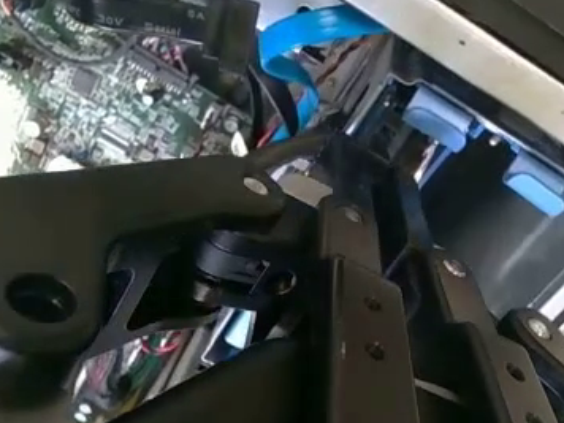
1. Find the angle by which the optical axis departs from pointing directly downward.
Roughly 29 deg.
